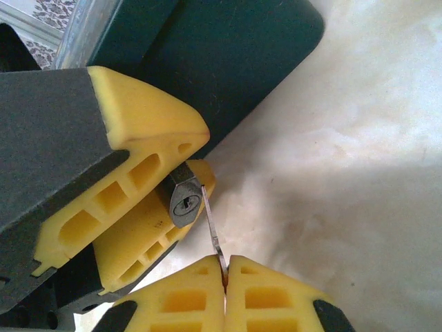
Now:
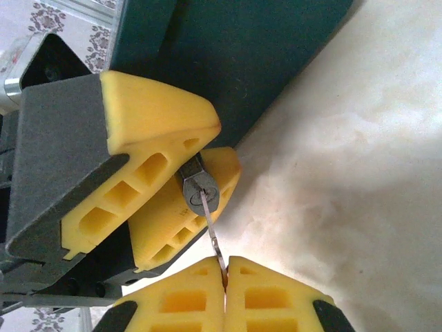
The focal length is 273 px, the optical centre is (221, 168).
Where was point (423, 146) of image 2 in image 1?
[403, 157]
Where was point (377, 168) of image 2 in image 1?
[360, 179]
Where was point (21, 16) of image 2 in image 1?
out of view
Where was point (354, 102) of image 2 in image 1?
[331, 118]
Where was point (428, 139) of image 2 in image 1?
[407, 150]
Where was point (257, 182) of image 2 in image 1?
[229, 201]
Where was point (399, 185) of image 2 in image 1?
[384, 194]
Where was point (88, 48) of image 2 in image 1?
hidden
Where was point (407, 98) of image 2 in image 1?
[382, 114]
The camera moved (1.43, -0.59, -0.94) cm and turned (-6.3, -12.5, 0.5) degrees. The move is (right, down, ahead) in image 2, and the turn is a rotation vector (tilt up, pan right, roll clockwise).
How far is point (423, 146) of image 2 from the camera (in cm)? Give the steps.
Match in image 1: (403, 157)
Lens distortion: small
Without the rotation = (403, 157) rotated by (6.3, 12.5, -0.5) degrees = (509, 119)
Disparity in x = 509 - 423 = 86 px
Pixels from centre = 509 - 221 = 288 px
Depth = (focal length × move right - pixels from centre × move ahead) / disparity = (273 × 1.43 - 288 × (-0.94)) / 86 = (390.39 - (-270.72)) / 86 = 661.11 / 86 = 7.7 cm
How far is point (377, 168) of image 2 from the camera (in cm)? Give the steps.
Match in image 1: (360, 179)
Lens distortion: small
Without the rotation = (360, 179) rotated by (6.3, 12.5, -0.5) degrees = (446, 146)
Disparity in x = 446 - 377 = 69 px
Pixels from centre = 446 - 221 = 225 px
Depth = (focal length × move right - pixels from centre × move ahead) / disparity = (273 × 1.43 - 225 × (-0.94)) / 69 = (390.39 - (-211.5)) / 69 = 601.89 / 69 = 8.7 cm
